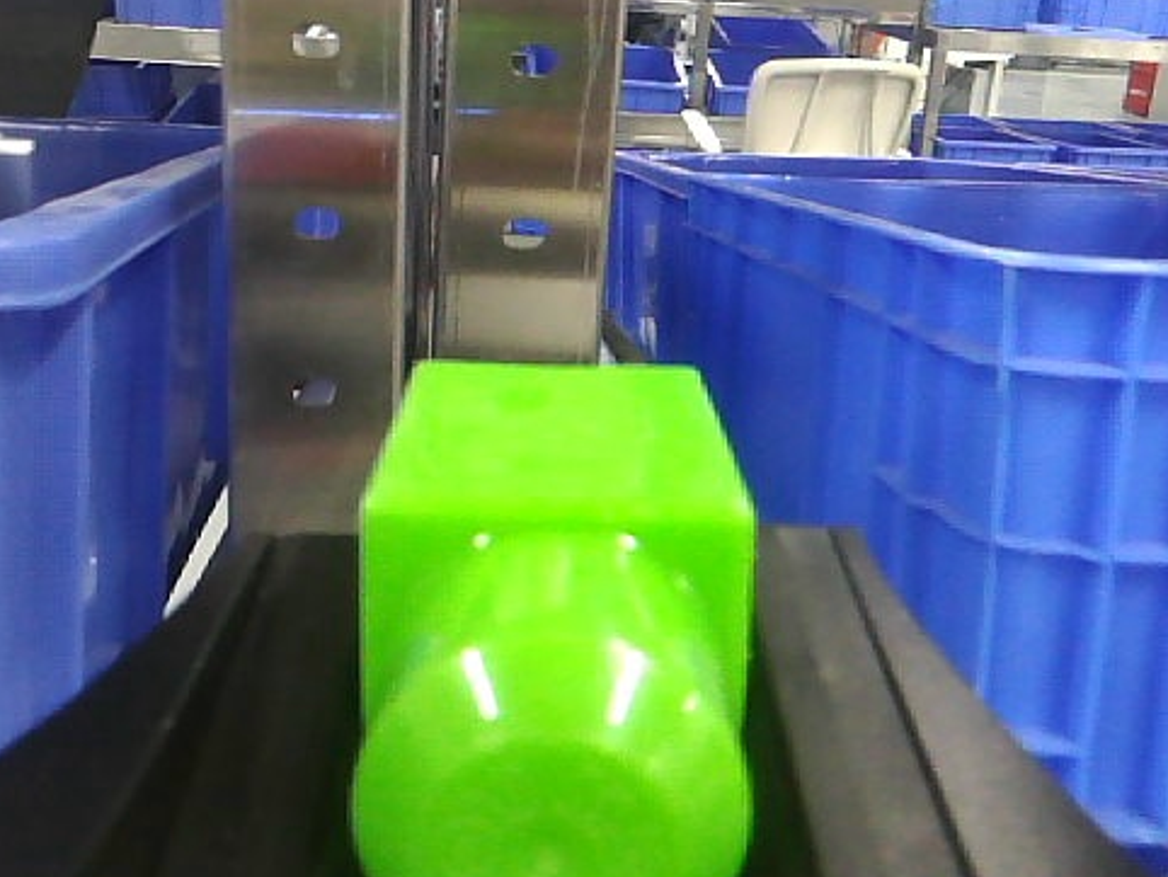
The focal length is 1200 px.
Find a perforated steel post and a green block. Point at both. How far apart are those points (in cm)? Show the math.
Perforated steel post: at (497, 141), depth ≈ 31.5 cm
Green block: at (558, 672), depth ≈ 7.9 cm
Gap in the image plane ≈ 6.1 cm
Depth gap = 31.5 - 7.9 = 23.6 cm
Total distance = √(gap in the image plane² + depth gap²) = √(6.1² + 23.6²) = 24.4 cm
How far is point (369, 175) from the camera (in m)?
0.309
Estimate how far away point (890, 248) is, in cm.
38.1
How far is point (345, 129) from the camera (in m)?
0.306
